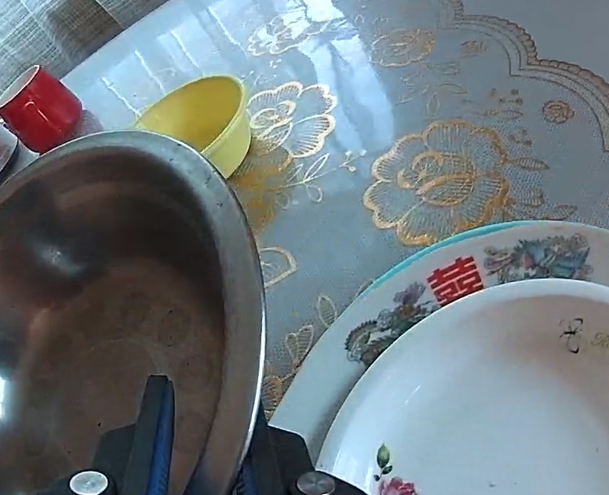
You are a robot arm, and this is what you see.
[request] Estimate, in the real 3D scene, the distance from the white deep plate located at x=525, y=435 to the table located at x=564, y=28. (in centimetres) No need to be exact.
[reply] It comes to 29 cm.
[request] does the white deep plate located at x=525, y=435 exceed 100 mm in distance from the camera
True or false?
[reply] true
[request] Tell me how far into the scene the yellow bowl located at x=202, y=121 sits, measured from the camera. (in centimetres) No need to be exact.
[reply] That's 37 cm.
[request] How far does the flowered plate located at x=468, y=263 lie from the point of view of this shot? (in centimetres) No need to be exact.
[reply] Somewhere near 19 cm.
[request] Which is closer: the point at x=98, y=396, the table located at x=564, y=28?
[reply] It looks like the point at x=98, y=396 is nearer.
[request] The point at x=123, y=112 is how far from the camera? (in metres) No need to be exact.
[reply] Looks like 0.50 m.
